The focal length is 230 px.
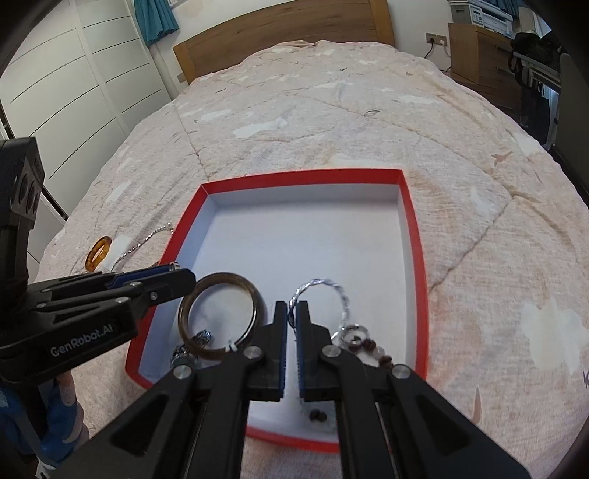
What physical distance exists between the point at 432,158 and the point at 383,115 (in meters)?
0.17

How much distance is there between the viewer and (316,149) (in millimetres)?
297

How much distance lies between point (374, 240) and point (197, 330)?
16.9 centimetres

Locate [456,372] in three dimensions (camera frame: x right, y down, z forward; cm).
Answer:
(10.6, 8.0, 10.0)

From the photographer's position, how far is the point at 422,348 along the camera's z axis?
0.339 feet

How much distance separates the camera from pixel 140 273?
13.9 cm

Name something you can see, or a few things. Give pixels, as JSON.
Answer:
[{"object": "twisted silver cord", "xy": [333, 285]}]

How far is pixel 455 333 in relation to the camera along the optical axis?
0.12 m

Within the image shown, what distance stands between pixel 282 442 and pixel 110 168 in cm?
100.4

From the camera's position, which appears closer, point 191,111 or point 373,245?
point 373,245

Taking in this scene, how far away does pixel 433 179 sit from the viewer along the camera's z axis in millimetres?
201

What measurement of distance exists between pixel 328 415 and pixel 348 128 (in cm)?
37.4

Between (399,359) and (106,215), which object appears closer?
(399,359)

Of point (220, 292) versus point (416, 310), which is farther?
point (220, 292)

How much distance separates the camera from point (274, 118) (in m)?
0.42

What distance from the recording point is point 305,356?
7.7 cm

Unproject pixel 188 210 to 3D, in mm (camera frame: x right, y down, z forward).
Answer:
(-106, -39, 214)

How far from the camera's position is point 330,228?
0.20 meters
